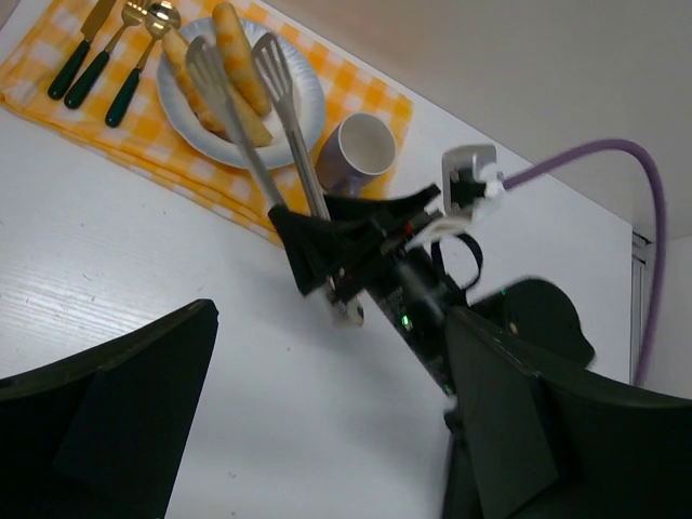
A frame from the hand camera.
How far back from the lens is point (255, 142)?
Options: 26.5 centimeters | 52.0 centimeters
52.0 centimeters
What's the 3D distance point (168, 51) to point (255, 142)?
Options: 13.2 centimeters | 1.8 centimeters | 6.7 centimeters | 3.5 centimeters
13.2 centimeters
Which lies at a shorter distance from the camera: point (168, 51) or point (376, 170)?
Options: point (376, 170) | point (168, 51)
point (168, 51)
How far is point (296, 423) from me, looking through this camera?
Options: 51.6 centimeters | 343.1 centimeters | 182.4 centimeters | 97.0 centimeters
51.6 centimeters
